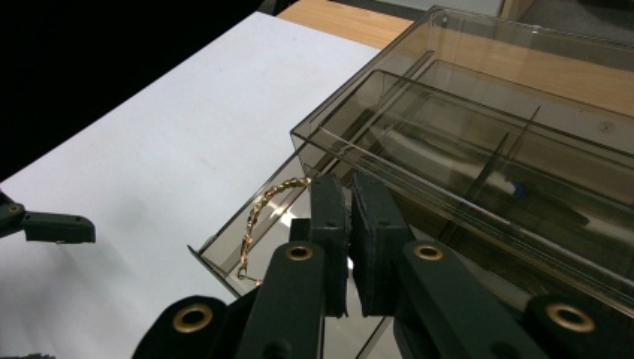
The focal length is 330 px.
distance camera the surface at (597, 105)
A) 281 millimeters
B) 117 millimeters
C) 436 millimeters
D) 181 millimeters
D) 181 millimeters
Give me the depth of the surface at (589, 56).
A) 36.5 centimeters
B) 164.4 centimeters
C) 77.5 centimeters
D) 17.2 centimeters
D) 17.2 centimeters
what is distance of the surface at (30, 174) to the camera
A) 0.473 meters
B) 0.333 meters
B) 0.333 meters
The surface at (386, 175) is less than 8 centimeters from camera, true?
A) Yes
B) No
B) No
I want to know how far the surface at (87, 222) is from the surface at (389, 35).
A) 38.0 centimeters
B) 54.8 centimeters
A) 38.0 centimeters
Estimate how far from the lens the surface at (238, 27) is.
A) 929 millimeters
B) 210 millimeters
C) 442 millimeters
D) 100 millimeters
C) 442 millimeters
